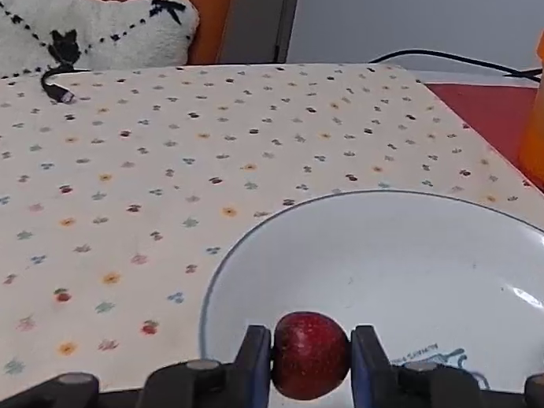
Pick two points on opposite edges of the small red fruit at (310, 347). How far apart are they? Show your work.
True size ≈ 2.2 cm
Edges: (310, 312), (310, 399)
Size in pixels = 399 − 312 = 87 px
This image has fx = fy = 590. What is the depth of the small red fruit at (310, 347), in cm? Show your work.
Distance from the camera = focal length × true size / size in pixels = 590 × 2.2 / 87 = 14.9 cm
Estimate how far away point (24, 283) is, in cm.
24.5
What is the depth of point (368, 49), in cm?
145.3
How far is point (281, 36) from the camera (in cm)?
182.7
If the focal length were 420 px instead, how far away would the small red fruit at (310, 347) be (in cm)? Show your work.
Distance from the camera = focal length × true size / size in pixels = 420 × 2.2 / 87 = 10.6 cm
